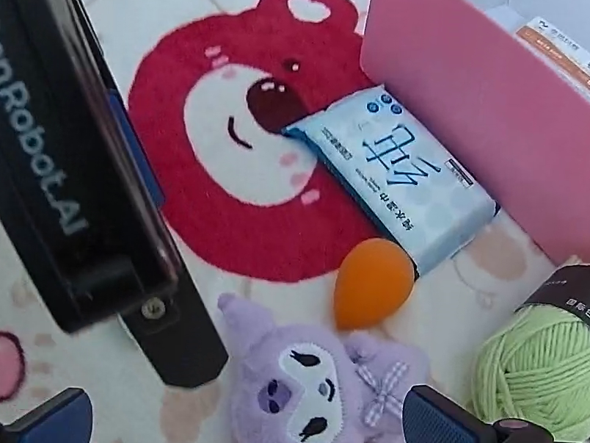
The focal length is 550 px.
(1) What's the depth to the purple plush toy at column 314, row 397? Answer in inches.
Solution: The depth is 9.1 in.
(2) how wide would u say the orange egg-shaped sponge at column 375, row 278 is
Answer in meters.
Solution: 0.041 m, roughly.
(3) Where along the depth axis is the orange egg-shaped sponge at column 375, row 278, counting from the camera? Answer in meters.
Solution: Roughly 0.275 m from the viewpoint.
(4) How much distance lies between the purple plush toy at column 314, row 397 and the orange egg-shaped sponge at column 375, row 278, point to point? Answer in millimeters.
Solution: 77 mm
